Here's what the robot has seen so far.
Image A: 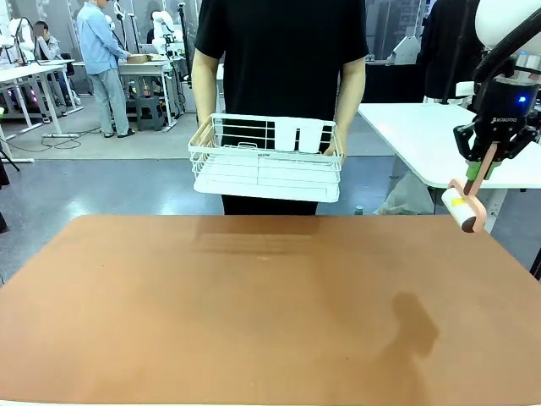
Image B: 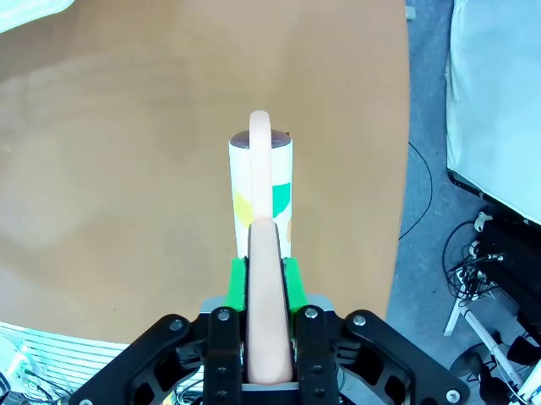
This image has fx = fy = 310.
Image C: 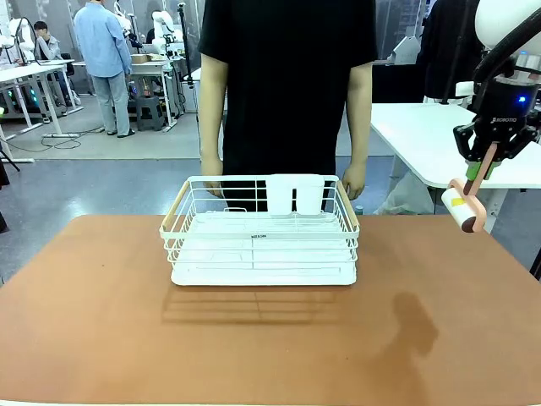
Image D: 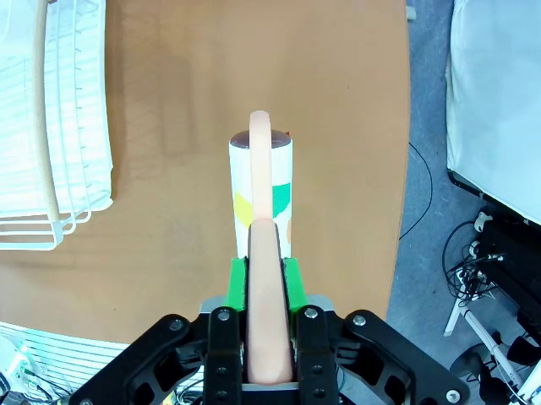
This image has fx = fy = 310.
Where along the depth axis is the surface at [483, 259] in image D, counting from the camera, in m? 1.103 meters.
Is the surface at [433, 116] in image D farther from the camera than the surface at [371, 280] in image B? Yes.
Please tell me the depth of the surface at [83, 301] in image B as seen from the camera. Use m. 0.453 meters.
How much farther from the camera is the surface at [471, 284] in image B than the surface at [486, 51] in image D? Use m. 0.608 meters.
